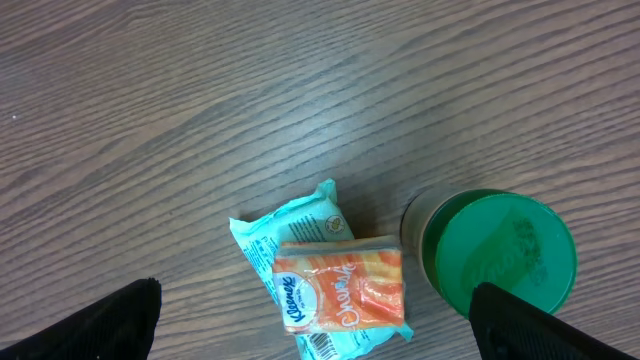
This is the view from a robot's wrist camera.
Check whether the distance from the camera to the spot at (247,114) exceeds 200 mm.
yes

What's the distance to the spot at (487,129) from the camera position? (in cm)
The spot at (487,129) lies at roughly 23.1 cm from the camera.

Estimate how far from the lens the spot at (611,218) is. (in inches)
Relative to the camera, the spot at (611,218) sits at a depth of 8.9 in.

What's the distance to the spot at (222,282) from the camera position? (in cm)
The spot at (222,282) sits 24.5 cm from the camera.

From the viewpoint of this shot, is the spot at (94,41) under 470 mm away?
yes

